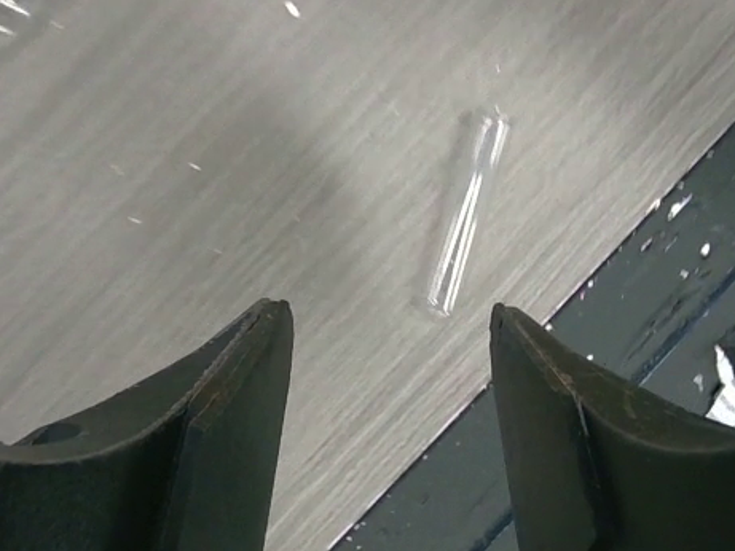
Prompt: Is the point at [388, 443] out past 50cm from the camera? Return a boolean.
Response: false

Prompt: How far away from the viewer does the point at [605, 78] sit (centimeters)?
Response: The camera is 29.3cm from the point at [605, 78].

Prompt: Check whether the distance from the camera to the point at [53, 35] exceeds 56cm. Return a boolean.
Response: false

